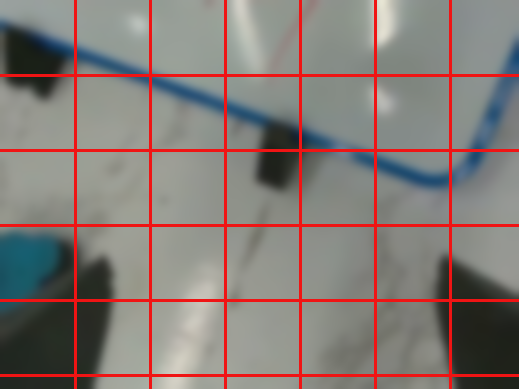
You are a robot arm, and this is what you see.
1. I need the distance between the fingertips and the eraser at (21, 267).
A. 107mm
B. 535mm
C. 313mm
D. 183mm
D
